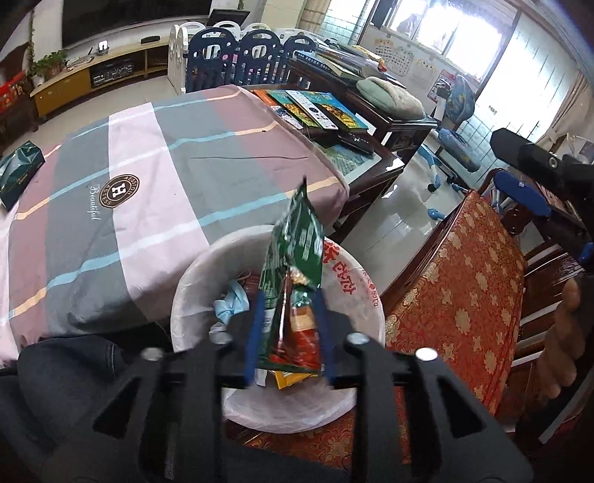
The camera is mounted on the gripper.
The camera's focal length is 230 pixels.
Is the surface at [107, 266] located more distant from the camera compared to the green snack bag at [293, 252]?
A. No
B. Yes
B. Yes
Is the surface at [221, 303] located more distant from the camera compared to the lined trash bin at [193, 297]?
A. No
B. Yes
B. Yes
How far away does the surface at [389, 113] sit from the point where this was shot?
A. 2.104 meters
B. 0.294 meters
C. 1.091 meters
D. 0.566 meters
D. 0.566 meters
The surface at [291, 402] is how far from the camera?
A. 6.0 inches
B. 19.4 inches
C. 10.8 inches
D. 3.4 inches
C. 10.8 inches
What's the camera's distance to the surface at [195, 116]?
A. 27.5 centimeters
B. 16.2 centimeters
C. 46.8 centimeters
C. 46.8 centimeters
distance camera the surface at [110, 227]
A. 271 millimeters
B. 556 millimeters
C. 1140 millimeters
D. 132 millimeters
A. 271 millimeters
